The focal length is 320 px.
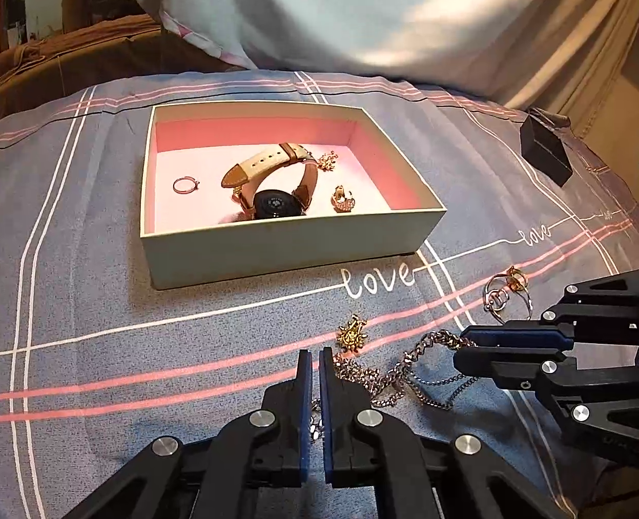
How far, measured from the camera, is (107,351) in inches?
5.61

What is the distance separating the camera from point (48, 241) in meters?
0.17

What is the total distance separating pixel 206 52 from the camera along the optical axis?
17.08 inches

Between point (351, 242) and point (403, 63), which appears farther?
point (403, 63)

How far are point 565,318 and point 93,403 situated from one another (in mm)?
246

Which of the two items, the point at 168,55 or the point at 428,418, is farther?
the point at 168,55

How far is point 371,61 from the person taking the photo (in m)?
0.46

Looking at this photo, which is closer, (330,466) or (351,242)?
(330,466)

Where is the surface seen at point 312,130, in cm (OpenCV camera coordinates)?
(-0.7, -12.9, 29.6)

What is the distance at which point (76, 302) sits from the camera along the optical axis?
0.508 ft

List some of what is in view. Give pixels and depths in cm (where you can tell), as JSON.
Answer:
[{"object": "grey bedspread", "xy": [76, 290], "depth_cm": 15.9}, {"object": "ring", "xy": [184, 185]}, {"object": "open pink-lined box", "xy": [295, 251], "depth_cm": 19.3}, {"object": "watch", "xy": [276, 205], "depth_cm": 22.9}]

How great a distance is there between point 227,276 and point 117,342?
0.08 metres

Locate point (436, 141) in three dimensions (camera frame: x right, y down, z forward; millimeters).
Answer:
(158, -162, 385)

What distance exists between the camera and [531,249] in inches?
11.90

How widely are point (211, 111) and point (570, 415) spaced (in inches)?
12.12

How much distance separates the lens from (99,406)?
0.12 m

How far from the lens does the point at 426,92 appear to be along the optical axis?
0.51 metres

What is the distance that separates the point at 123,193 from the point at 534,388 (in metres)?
0.30
